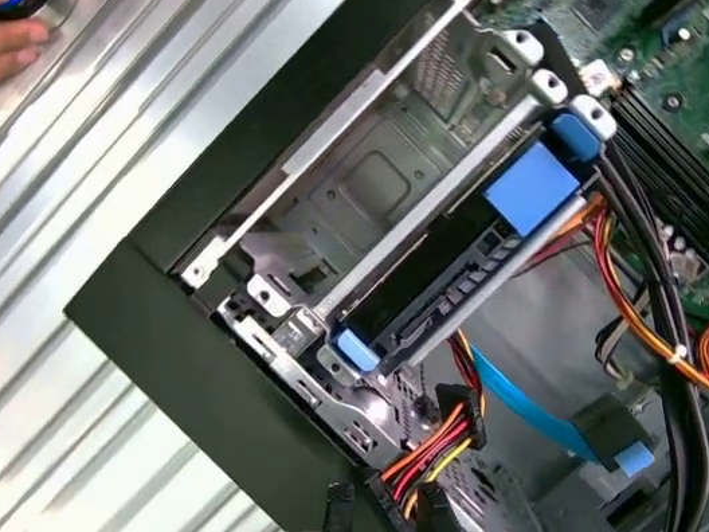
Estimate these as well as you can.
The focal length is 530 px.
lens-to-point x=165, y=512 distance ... 368 millimeters
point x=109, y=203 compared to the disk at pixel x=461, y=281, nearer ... the disk at pixel x=461, y=281
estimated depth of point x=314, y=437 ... 178 millimeters
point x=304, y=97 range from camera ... 169 millimeters
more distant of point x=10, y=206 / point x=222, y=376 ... point x=10, y=206
